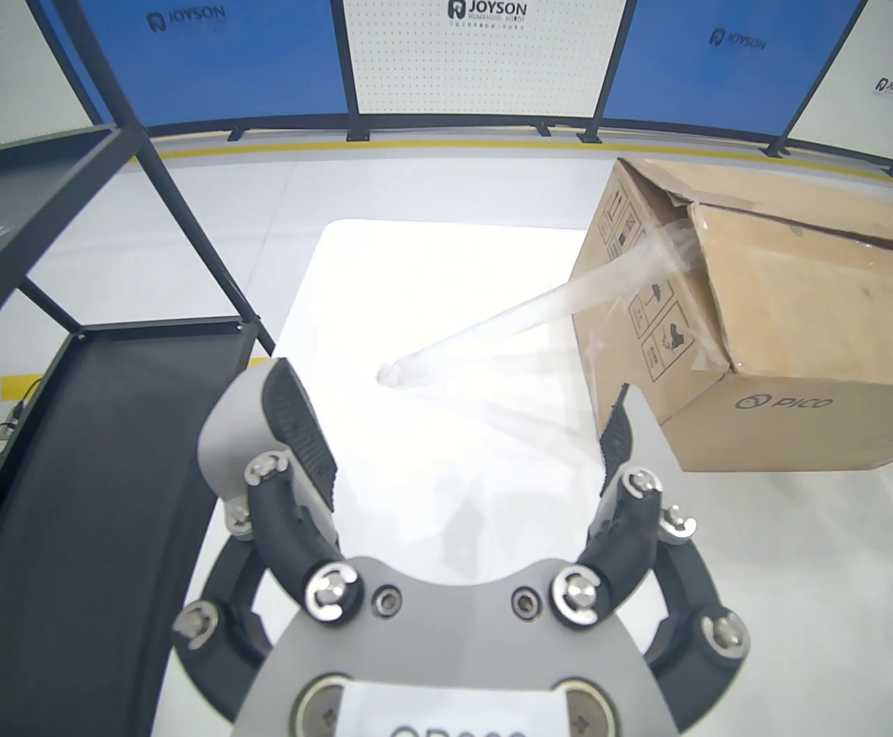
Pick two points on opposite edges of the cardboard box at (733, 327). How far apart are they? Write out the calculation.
True size: about 26.4 cm
Edges: (733, 168), (733, 470)
Size in pixels = 470 - 168 = 302 px
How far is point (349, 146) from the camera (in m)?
1.986
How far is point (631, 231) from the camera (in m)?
0.268
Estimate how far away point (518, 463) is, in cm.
30.4
